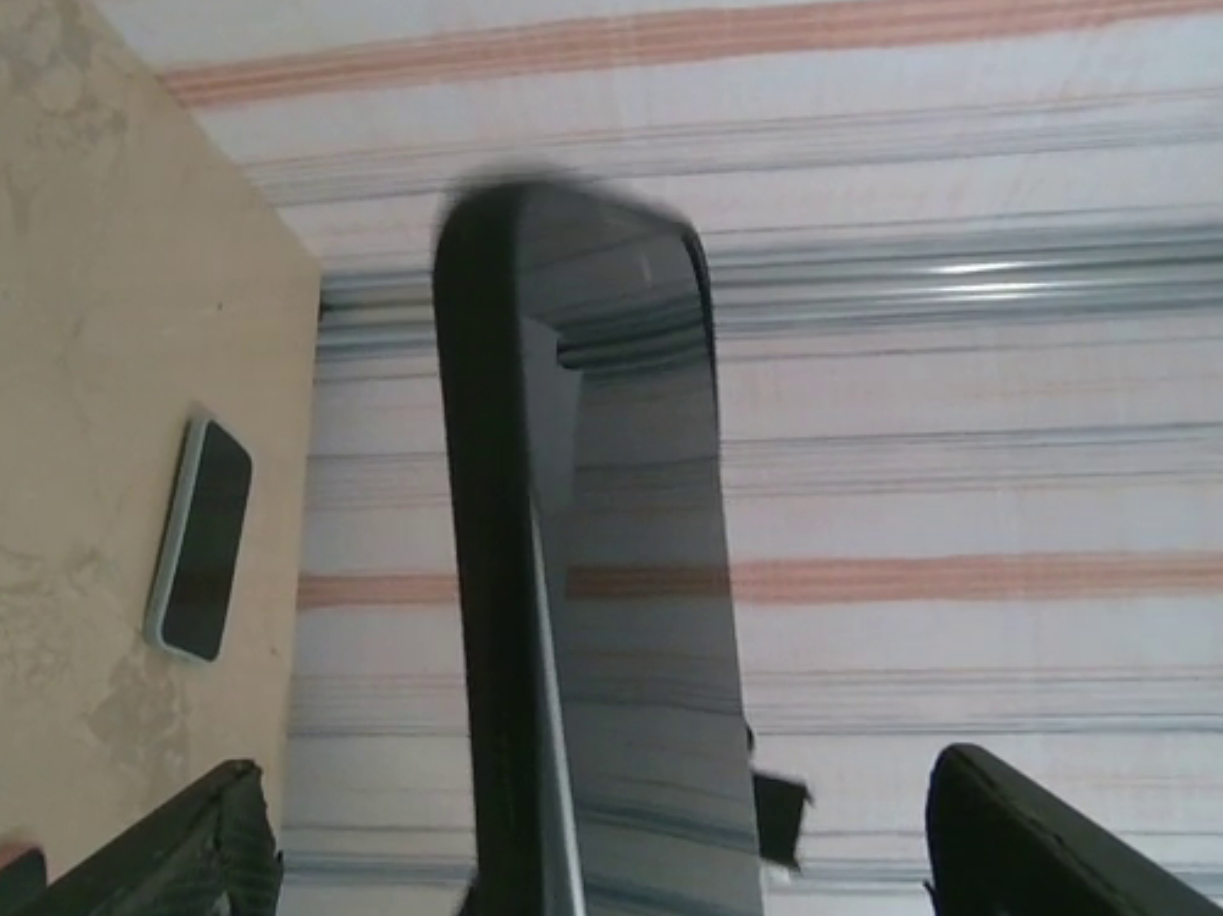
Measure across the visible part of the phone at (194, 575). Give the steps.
Physical size ≈ 14.8 cm
Edges: (179, 654), (224, 429)
Size in the image = √((224 - 179)² + (654 - 429)²) = 229 px
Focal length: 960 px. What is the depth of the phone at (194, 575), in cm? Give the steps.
Depth = focal length × physical size / size in the image = 960 × 14.8 / 229 = 62.0 cm
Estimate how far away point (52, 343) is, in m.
0.479
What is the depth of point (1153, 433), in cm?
77.0
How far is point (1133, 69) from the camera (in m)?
0.576
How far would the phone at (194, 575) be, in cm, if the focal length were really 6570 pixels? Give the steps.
Depth = focal length × physical size / size in the image = 6570 × 14.8 / 229 = 424.6 cm
